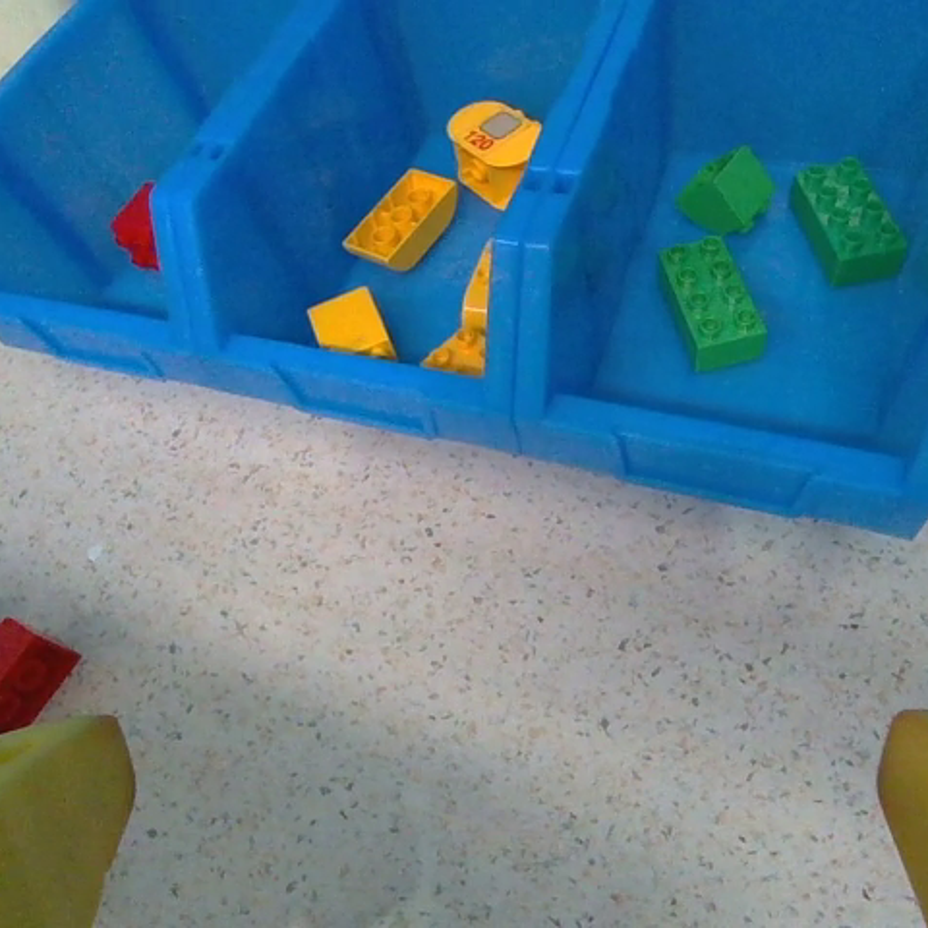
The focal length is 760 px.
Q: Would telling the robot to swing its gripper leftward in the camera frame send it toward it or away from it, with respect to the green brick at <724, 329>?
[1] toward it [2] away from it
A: 2
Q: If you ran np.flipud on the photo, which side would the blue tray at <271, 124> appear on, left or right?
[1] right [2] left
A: 2
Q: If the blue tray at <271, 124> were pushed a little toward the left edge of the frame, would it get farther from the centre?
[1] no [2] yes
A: 2
